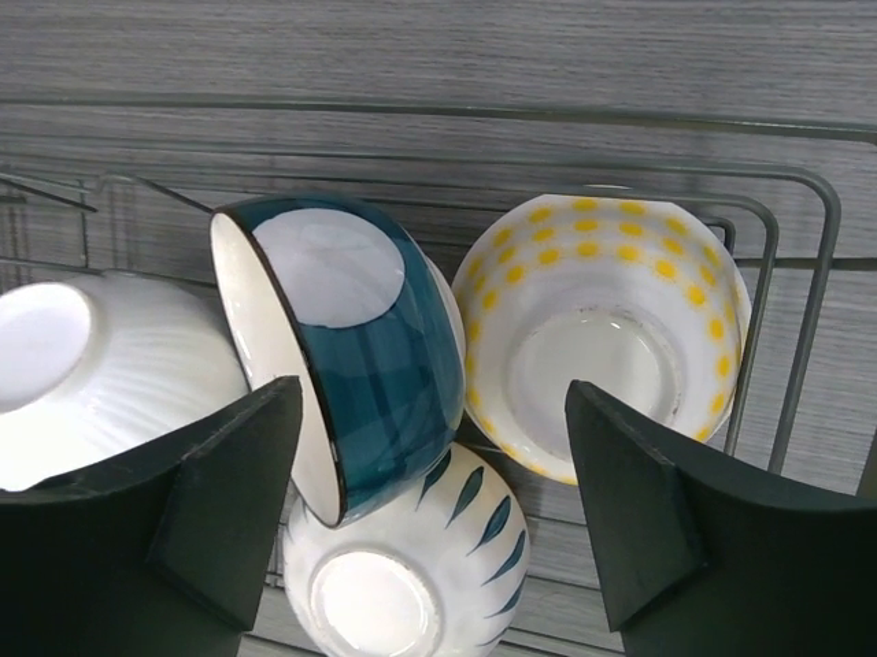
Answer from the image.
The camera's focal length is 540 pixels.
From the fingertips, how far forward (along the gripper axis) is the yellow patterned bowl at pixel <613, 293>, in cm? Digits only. 3.4
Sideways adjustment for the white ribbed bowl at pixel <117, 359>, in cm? left by 11.4
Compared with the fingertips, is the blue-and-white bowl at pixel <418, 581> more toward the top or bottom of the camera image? bottom
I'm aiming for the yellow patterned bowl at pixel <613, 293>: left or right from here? right
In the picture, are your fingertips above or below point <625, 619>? above
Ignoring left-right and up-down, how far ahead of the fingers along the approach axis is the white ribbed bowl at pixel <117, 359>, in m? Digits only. 0.032
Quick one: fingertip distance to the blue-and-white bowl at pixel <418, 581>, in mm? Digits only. 88
